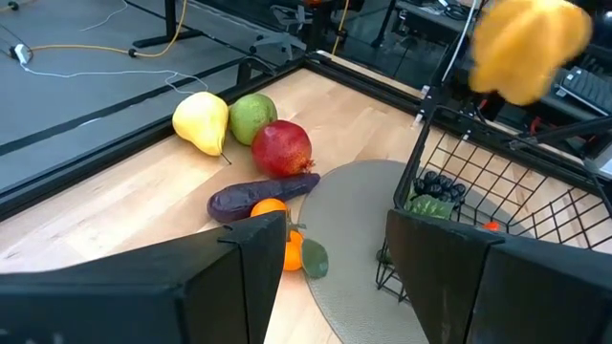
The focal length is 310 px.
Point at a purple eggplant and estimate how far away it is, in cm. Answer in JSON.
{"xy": [232, 202], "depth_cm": 37.2}
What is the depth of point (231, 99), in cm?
62.1
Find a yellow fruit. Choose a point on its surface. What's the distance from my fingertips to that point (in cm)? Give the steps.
Where the fingertips would meet: pixel (337, 230), depth ≈ 11.0 cm
Yellow fruit: pixel (201, 116), depth ≈ 44.3 cm
Forward = object depth - fingertip depth = 44.3 - 11.0 = 33.3 cm
Right of the fingertips ≈ -16.5 cm
Down from the fingertips ≈ -10.5 cm
Straight-line distance = √(forward² + right² + down²) = √(33.3² + (-16.5)² + (-10.5)²) = 38.6 cm
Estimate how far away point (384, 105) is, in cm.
84.7
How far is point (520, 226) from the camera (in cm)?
52.6
